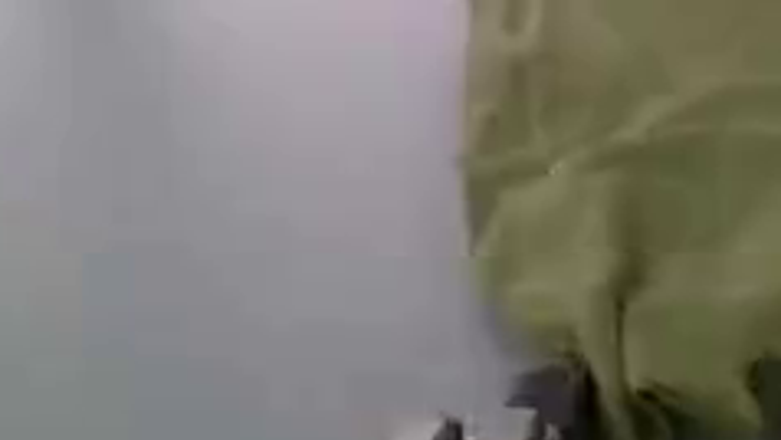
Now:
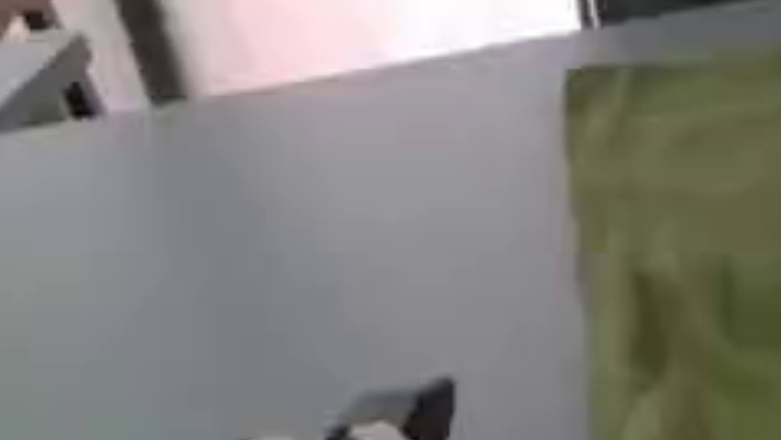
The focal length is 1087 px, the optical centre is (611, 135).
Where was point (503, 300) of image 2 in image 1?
[400, 7]
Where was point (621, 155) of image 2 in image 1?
out of view
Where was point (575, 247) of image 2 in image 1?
out of view
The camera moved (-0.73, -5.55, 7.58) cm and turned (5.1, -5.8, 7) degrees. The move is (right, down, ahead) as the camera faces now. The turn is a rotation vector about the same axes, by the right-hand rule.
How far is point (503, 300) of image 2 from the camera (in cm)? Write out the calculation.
Same point in image 1: (400, 7)
Lens distortion: small
Without the rotation = (400, 7) rotated by (-5.1, 5.8, -7) degrees = (505, 125)
Shift in y = 125 - 300 = -175 px
Pixels from centre = 125 - 135 = -10 px
Depth = (focal length * move down - pixels from centre * move ahead) / shift = (1087 * (-5.55) - (-10) * 7.58) / (-175) = (-6032.85 - (-75.8)) / (-175) = -5957.05 / (-175) = 34.0 cm
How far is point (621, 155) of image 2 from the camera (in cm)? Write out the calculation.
Same point in image 1: out of view, so can't triangulate
Estimated depth ≈ 42.1 cm
